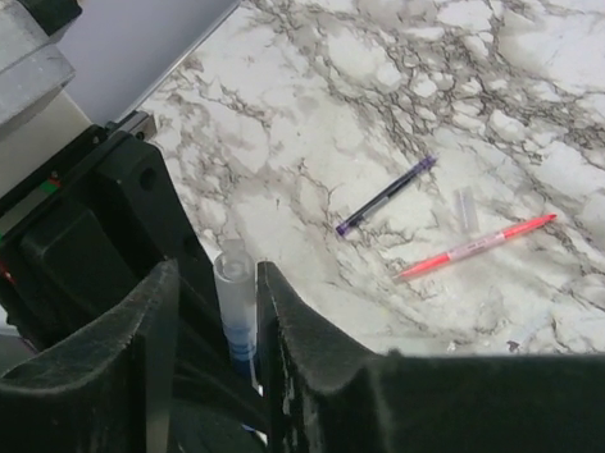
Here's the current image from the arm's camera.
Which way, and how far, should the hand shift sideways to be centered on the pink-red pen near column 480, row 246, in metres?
Right 0.215 metres.
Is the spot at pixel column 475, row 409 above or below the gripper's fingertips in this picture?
Below.
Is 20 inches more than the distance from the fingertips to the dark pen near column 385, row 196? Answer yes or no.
Yes.
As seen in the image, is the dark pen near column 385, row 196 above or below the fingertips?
Above.
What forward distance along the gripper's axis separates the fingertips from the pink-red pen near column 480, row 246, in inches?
Around 6.8 inches.
